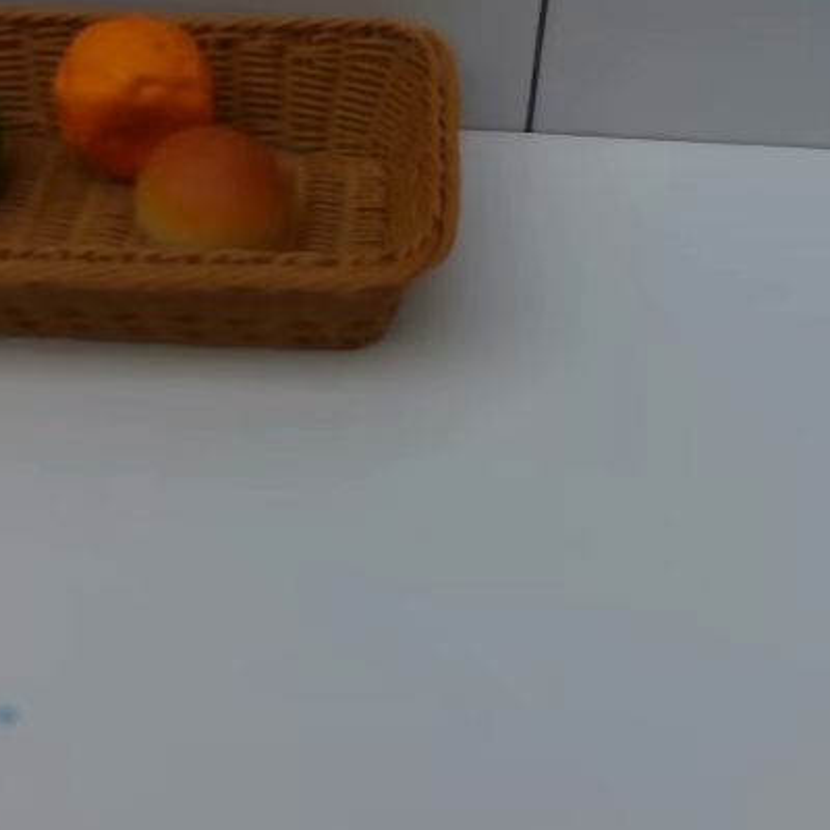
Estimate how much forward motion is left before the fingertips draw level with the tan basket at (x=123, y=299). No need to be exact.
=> Close to 39 centimeters.
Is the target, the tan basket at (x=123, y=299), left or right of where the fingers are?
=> Pretty sure it's left.
